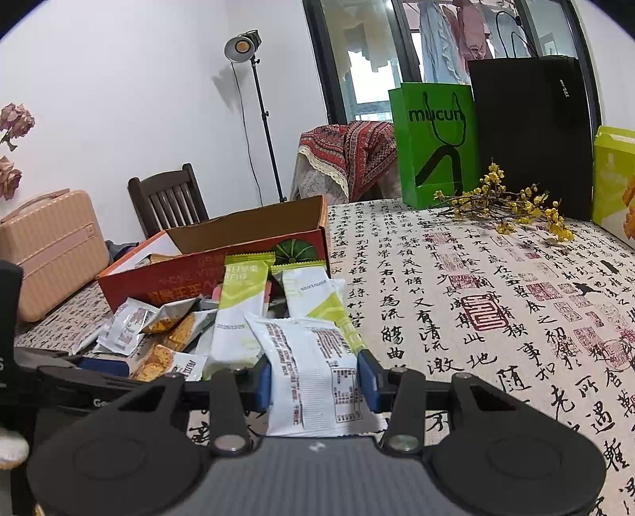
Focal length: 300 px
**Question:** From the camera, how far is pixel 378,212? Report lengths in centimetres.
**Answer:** 60.8

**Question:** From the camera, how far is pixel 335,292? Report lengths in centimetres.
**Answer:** 26.0

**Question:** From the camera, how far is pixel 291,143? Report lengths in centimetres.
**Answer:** 173.4

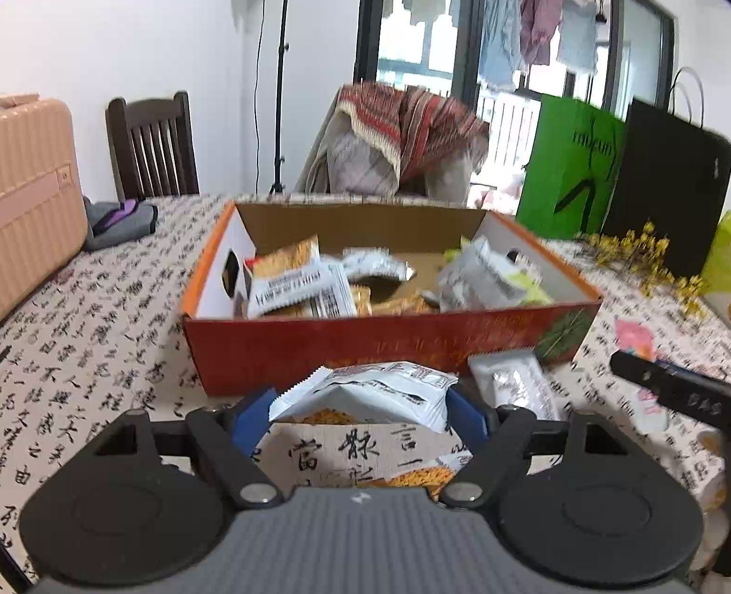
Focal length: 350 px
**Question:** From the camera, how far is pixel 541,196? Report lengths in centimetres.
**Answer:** 56.4

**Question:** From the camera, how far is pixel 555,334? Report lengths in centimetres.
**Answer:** 26.0

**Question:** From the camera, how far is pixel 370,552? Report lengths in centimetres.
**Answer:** 4.4

